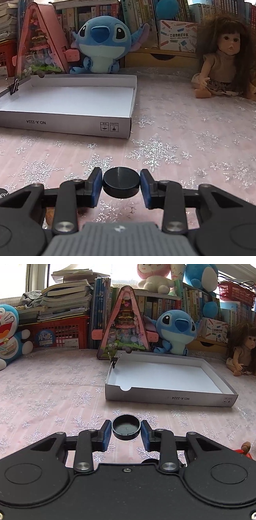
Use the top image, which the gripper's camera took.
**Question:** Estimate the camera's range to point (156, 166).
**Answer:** 23.7 cm

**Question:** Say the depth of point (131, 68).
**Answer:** 55.3 cm

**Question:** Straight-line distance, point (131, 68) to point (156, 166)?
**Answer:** 39.0 cm

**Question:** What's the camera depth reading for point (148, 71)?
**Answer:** 54.7 cm

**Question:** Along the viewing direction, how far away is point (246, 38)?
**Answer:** 38.9 cm

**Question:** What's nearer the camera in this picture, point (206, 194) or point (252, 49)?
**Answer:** Point (206, 194)

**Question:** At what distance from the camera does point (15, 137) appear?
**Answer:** 27.0 cm

